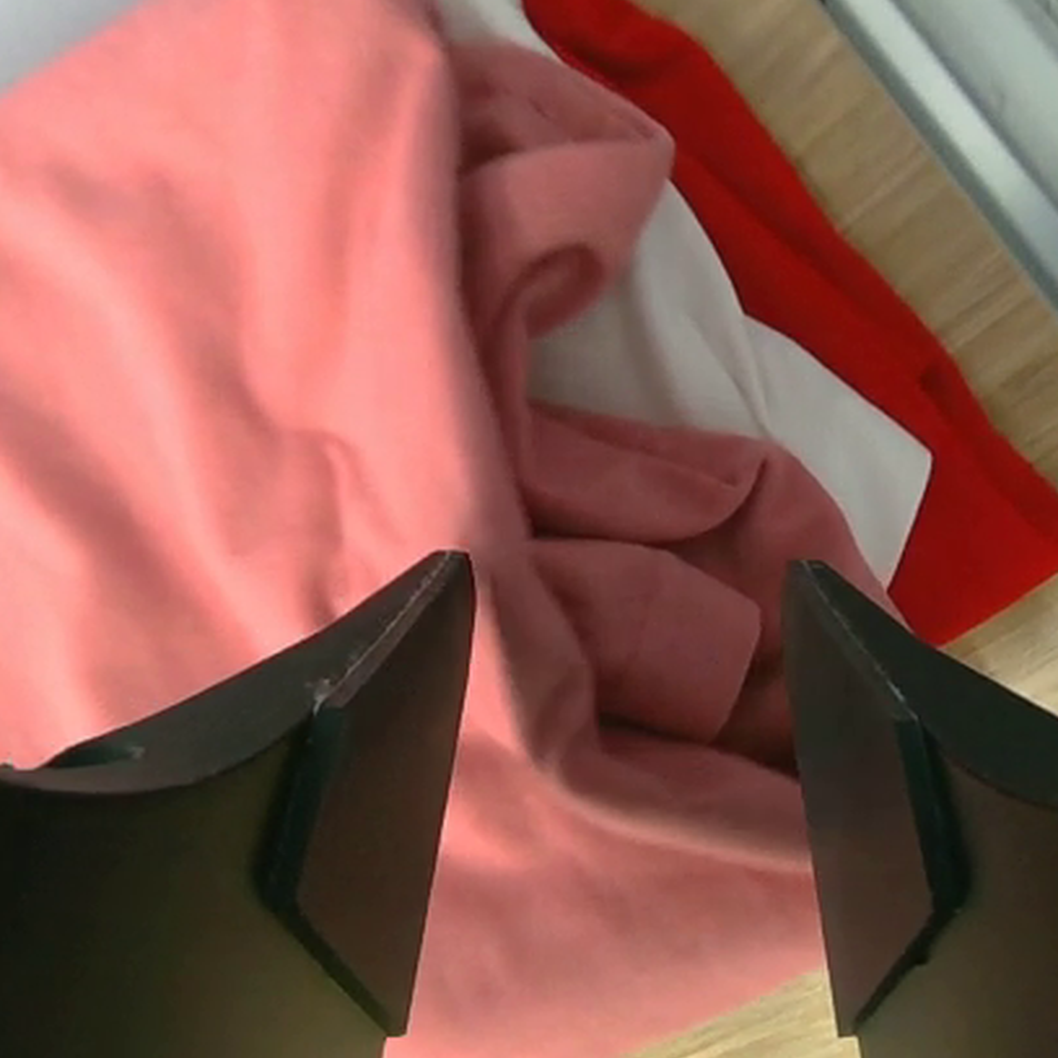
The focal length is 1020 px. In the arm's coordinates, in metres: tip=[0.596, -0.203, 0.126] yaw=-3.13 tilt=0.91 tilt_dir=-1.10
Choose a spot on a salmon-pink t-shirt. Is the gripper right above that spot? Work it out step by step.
Salmon-pink t-shirt: at (115, 356)
Going straight down, the gripper lands at: (731, 538)
Error right in the image ~ -0.105 m
Error up in the image ~ 0.032 m
Image right, in the arm's axes = (cos(yaw), sin(yaw)) = (cos(-3.13), sin(-3.13)) = (-1.000, -0.012)
Image up, in the arm's axes = (-sin(yaw), cos(yaw)) = (0.012, -1.000)
Move = error right * image right + error up * image up = -0.105 * (-1.000, -0.012) + 0.032 * (0.012, -1.000) = (0.105, -0.031) m
New position = tip + move = (0.596, -0.203) + (0.105, -0.031) = (0.701, -0.234) m
Distance to move = sqrt(0.105**2 + (-0.031)**2) = 0.109 m
Lined up (within 0.02 m)? 0.109 >= 0.02, so no
